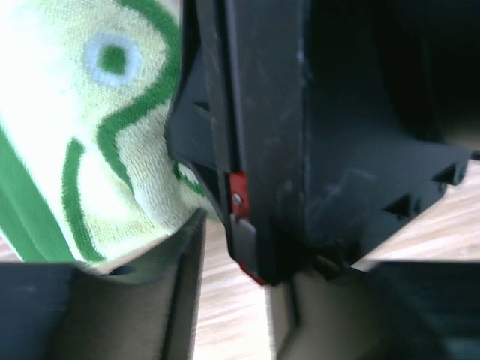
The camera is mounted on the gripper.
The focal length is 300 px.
**In the left-right direction, how far is the towel @ <94, 190> from the fingers, in cm? Round it. Digits only. Positive means left.**
7

**What's the z-distance of the towel @ <94, 190> from the camera, in cm? Round it. Digits only.**
16

